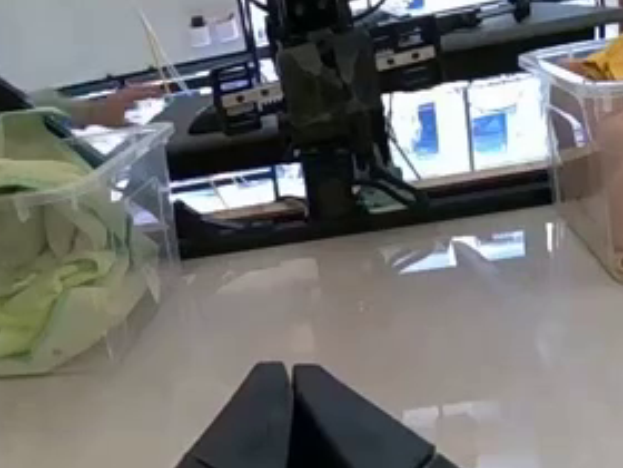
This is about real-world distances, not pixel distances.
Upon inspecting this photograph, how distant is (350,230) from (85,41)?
222.5 centimetres

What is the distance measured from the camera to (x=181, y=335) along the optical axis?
1.915 ft

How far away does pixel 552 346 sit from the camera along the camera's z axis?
0.483 m

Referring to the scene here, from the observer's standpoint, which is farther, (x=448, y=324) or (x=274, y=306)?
(x=274, y=306)

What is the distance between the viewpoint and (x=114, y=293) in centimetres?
54.5

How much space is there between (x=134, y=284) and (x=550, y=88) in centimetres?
39.8

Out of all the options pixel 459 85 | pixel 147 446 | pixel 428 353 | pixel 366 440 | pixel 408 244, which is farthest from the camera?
pixel 459 85

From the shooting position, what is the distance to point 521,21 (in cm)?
114.1

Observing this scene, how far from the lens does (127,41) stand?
8.797ft

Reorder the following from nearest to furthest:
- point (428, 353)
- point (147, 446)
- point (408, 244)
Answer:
point (147, 446), point (428, 353), point (408, 244)

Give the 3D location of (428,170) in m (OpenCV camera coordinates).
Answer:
(0.137, -0.075, 0.901)

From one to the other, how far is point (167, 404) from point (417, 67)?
330 millimetres

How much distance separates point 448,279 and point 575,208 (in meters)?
0.140

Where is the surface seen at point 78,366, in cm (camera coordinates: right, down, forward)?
(-18.3, 10.4, 54.7)

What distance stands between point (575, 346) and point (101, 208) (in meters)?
0.333

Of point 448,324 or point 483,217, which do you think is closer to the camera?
point 448,324

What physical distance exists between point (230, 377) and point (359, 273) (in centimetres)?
19.8

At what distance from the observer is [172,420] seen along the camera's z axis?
1.493ft

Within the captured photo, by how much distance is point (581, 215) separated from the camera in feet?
2.107

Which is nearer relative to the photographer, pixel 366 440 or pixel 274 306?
pixel 366 440

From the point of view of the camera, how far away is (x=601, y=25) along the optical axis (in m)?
1.075

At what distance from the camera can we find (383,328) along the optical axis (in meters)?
0.546

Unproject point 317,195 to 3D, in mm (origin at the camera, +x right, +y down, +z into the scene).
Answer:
(3, -40, 774)
